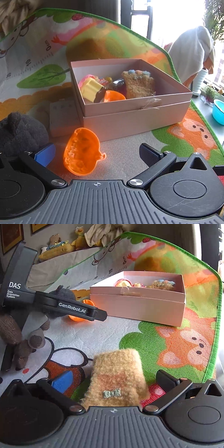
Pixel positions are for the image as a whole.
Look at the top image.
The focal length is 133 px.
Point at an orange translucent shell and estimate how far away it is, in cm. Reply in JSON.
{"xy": [81, 151], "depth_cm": 15.8}
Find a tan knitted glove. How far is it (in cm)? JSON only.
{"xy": [139, 83], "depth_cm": 26.0}
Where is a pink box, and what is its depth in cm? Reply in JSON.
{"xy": [132, 117], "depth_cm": 17.6}
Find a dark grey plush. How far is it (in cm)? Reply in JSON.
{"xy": [15, 135], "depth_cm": 11.4}
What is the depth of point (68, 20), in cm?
38.7
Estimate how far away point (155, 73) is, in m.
0.28
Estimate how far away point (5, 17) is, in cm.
53.6
